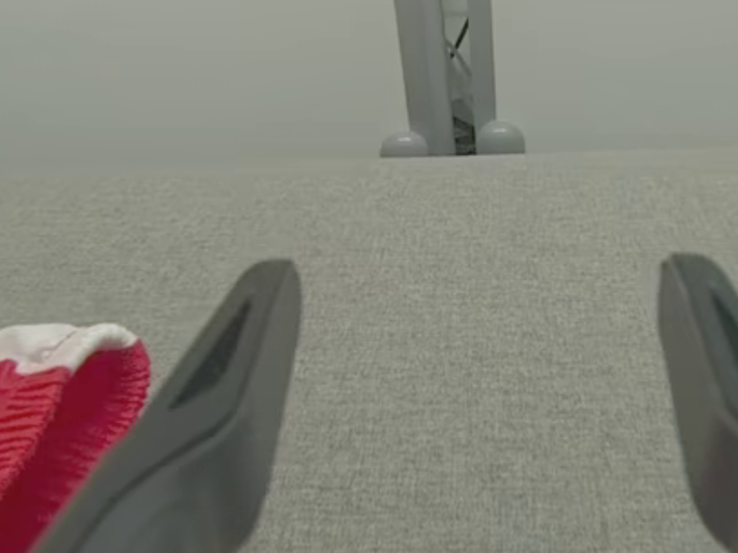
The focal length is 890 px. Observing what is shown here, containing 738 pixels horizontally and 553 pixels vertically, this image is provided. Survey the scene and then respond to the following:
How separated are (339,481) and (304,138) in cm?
51.2

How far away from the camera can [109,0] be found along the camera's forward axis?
67.0 centimetres

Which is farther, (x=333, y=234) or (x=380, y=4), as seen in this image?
(x=380, y=4)

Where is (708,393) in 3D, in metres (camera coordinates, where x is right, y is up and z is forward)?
(0.032, -0.011, 0.083)

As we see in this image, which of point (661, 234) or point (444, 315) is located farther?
point (661, 234)

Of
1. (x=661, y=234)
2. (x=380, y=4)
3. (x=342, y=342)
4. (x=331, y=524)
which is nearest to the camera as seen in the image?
(x=331, y=524)

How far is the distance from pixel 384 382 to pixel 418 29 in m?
0.450

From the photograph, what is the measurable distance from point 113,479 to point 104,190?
1.149ft

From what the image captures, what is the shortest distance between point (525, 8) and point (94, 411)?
20.25 inches

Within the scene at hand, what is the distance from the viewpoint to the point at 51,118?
732 millimetres

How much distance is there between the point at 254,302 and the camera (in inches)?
3.90

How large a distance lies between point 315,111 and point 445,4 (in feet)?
0.438

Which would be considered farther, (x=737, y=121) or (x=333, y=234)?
(x=737, y=121)

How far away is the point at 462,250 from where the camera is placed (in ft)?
1.071

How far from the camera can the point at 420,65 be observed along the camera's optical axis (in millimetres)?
678

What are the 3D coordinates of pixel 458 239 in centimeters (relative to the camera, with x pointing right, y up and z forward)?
(3.3, 1.4, 33.4)

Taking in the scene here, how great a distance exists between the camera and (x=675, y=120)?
0.675m

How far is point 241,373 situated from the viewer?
89 millimetres

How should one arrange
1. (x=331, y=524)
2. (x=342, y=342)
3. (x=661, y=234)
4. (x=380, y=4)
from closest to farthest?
(x=331, y=524) < (x=342, y=342) < (x=661, y=234) < (x=380, y=4)

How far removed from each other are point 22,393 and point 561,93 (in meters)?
0.542

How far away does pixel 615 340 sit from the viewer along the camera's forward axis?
271 millimetres

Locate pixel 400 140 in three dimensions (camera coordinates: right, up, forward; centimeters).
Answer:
(2.5, 11.0, 71.3)

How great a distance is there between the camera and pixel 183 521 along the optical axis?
0.253ft
